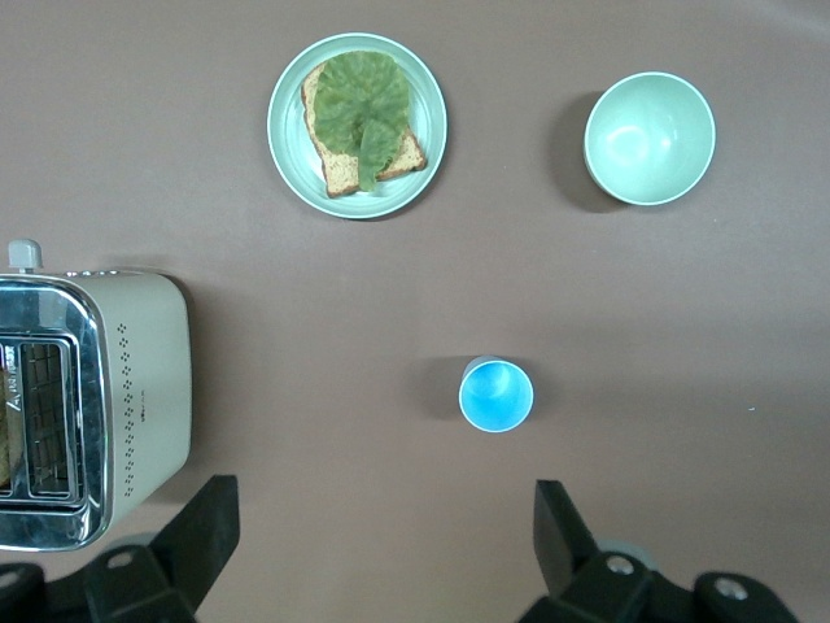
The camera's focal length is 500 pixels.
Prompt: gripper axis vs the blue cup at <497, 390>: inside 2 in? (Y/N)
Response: N

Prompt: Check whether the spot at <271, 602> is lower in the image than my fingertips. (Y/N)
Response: Y

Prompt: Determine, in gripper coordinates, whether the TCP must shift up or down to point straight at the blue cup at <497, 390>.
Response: down

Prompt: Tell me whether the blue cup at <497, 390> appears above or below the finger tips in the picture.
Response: above

